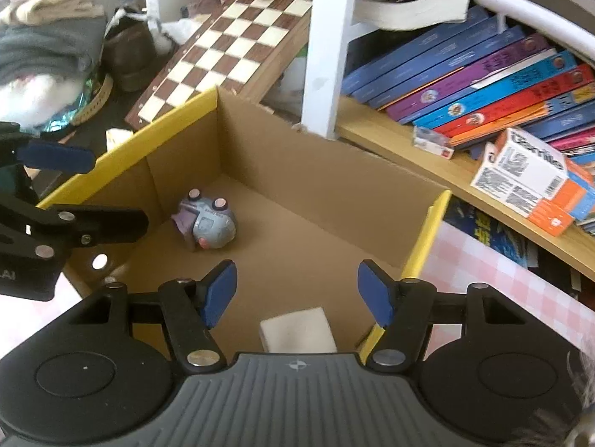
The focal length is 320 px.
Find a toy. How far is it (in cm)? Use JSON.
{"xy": [206, 222], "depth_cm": 27.4}
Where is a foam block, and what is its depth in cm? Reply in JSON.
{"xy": [297, 329], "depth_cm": 22.3}
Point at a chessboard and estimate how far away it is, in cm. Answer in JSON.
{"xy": [229, 48], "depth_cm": 37.0}
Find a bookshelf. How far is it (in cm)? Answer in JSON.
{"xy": [454, 167], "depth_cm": 35.7}
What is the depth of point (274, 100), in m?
0.472
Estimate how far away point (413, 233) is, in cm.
25.7
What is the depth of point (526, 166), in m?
0.276
